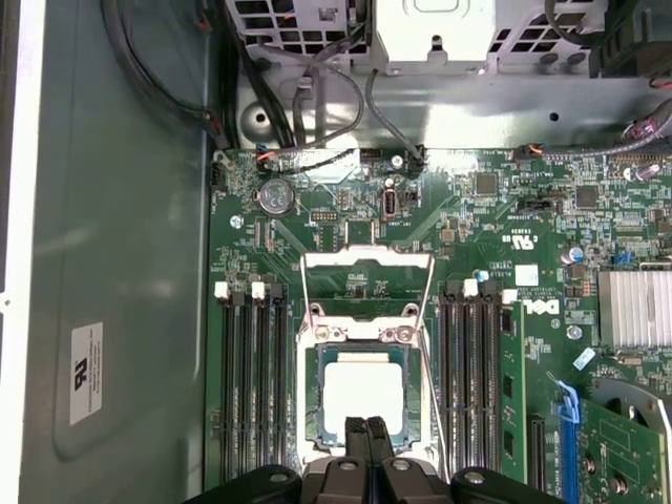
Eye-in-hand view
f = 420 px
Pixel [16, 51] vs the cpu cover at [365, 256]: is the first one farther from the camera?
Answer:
no
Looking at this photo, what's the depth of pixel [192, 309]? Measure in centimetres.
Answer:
22.8 centimetres
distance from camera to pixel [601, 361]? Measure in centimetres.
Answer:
23.3 centimetres
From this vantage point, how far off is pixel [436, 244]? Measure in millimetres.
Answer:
240 millimetres
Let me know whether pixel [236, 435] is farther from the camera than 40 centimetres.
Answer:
no
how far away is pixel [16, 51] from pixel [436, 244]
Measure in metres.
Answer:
0.199 metres
